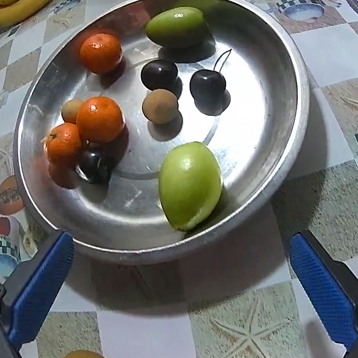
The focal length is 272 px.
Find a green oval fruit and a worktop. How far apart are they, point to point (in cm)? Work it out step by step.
Green oval fruit: at (190, 180), depth ≈ 15.0 cm
Worktop: at (336, 207), depth ≈ 15.3 cm
Offset in the image plane ≈ 9.8 cm
Depth offset = 15.3 - 15.0 = 0.3 cm
Total distance = √(offset in the image plane² + depth offset²) = √(9.8² + 0.3²) = 9.8 cm
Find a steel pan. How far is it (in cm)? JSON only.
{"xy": [274, 136], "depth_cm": 17.9}
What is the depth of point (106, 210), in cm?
19.5
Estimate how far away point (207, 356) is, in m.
0.136
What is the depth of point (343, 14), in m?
0.206
